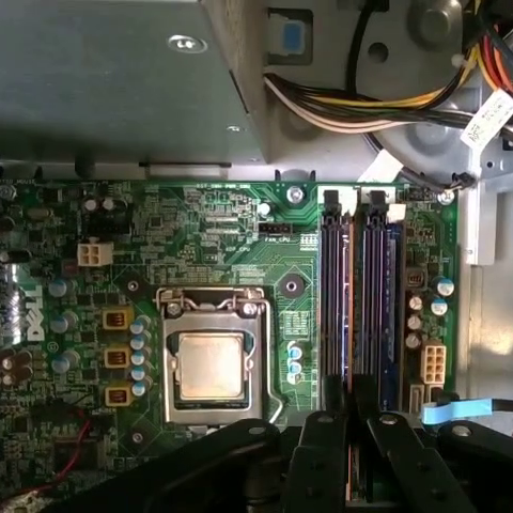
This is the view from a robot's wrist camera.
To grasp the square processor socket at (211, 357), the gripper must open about 3.1 centimetres.
